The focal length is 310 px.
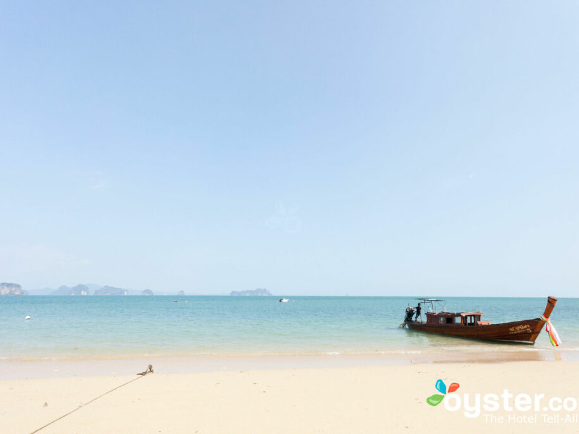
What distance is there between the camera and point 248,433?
6612 mm

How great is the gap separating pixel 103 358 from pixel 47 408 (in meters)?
9.77

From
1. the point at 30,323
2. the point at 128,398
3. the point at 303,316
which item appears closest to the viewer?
the point at 128,398

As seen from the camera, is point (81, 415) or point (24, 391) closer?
point (81, 415)

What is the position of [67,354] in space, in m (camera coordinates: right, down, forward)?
(-13.02, 8.14, 18.03)

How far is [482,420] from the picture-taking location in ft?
24.3

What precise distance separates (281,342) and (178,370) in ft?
35.5

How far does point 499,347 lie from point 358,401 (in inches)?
776

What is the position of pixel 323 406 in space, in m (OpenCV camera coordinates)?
(0.88, 5.03, 8.23)

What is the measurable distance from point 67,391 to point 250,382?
6009 millimetres

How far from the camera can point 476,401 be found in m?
8.64

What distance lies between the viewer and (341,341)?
23823mm

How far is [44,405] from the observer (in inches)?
338

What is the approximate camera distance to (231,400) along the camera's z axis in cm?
885

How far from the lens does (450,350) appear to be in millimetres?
20599

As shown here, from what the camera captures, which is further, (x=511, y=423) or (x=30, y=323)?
(x=30, y=323)

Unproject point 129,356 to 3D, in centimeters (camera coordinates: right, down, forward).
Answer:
(-897, 796, 1740)

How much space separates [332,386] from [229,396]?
3.43m

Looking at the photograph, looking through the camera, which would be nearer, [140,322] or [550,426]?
[550,426]

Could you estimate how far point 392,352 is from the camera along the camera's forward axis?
1913 cm

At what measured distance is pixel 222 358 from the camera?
55.7 ft

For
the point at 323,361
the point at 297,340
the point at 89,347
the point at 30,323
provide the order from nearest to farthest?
1. the point at 323,361
2. the point at 89,347
3. the point at 297,340
4. the point at 30,323

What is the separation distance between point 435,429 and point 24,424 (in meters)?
9.43
